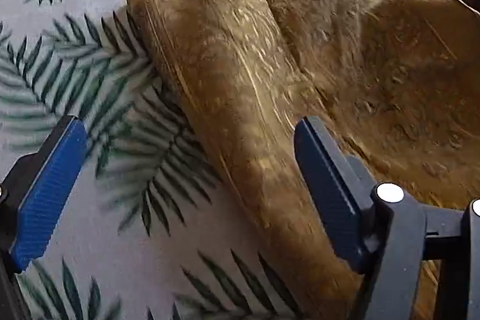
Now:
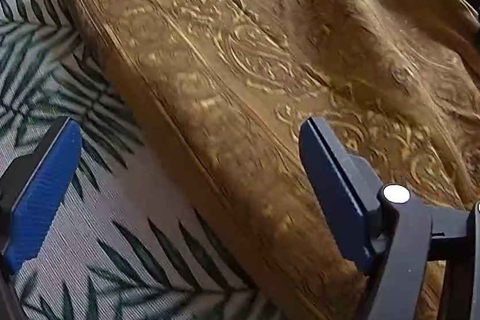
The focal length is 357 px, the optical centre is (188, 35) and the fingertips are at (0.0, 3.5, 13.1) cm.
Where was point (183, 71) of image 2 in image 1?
[246, 121]
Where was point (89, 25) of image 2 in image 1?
[162, 61]
